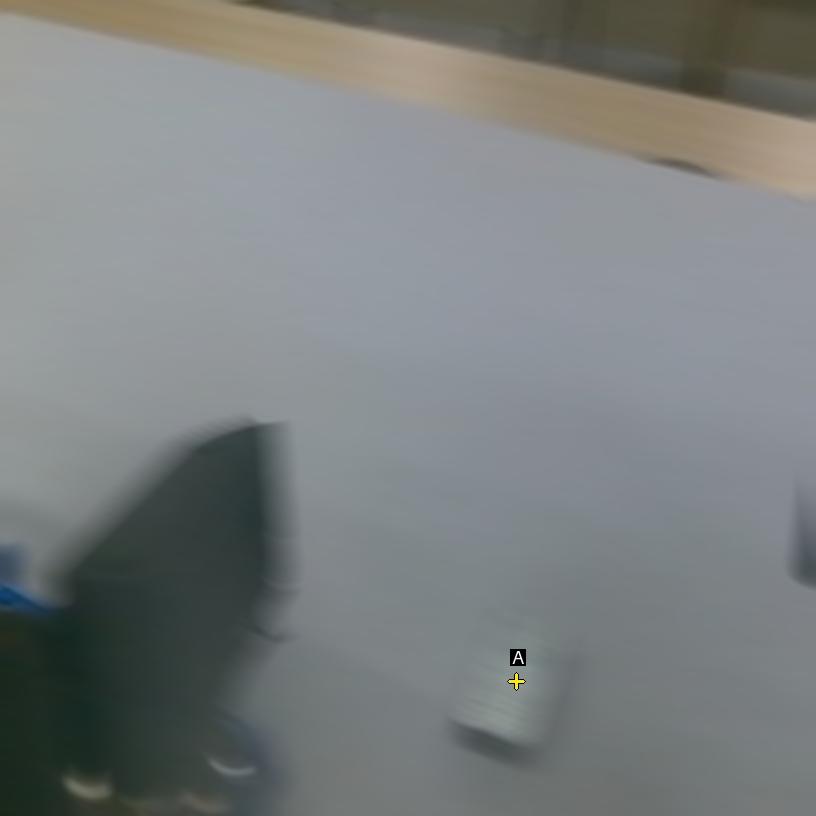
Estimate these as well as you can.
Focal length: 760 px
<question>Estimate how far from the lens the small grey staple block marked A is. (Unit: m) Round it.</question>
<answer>0.14</answer>
